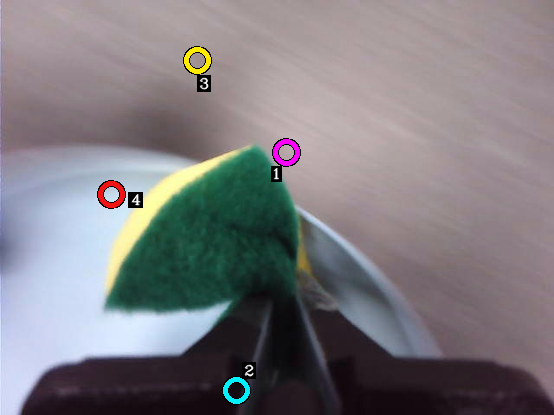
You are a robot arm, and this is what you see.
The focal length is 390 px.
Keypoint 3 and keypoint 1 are eleven centimetres apart.
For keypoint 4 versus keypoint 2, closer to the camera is keypoint 2.
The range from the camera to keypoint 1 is thirty centimetres.
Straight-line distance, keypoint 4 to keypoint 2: twenty-four centimetres.
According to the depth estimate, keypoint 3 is thirty-two centimetres from the camera.
